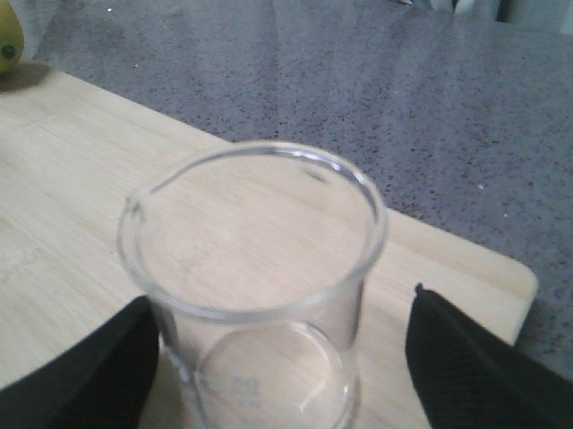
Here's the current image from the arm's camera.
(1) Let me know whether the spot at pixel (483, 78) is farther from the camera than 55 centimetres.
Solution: No.
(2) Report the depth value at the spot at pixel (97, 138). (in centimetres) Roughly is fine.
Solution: I'd estimate 22 centimetres.
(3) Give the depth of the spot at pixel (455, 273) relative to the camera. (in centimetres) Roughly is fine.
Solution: The depth is 15 centimetres.
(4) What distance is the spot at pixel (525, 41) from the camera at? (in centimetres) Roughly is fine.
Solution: I'd estimate 37 centimetres.
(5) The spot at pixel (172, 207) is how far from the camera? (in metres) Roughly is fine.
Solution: It's 0.18 metres away.
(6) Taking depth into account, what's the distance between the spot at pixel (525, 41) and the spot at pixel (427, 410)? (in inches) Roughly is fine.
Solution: Around 14 inches.
